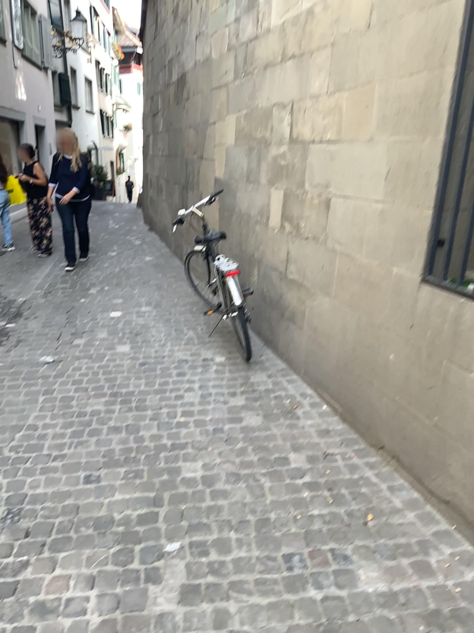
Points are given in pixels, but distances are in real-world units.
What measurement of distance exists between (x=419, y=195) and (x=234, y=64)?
3.23 metres

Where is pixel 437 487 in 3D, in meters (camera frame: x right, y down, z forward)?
(0.87, 0.77, 2.29)

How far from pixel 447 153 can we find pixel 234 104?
3166mm

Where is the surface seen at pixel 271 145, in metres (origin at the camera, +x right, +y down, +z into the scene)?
(0.27, -1.24, 3.99)

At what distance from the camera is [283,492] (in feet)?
7.71

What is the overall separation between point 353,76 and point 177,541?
245cm

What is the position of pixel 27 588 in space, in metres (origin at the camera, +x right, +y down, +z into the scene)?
(-0.74, 0.99, 1.87)

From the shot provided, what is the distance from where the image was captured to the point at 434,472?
2.30 m

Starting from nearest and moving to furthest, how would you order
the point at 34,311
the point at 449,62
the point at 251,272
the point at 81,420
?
the point at 449,62 < the point at 81,420 < the point at 251,272 < the point at 34,311

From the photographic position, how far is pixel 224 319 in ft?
14.6

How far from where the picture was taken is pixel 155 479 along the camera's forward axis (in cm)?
245

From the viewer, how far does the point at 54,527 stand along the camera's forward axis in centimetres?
216

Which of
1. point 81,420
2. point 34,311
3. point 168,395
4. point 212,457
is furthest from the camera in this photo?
point 34,311

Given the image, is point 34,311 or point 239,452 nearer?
point 239,452

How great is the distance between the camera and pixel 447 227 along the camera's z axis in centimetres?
222

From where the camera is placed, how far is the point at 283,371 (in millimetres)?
3594

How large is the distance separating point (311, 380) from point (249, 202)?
71.5 inches

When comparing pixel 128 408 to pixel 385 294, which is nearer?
pixel 385 294

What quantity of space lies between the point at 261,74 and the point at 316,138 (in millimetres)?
1239

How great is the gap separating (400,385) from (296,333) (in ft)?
4.01

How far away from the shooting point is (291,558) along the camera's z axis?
6.51 ft

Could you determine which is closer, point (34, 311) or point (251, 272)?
point (251, 272)

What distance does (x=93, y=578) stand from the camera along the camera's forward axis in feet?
6.23
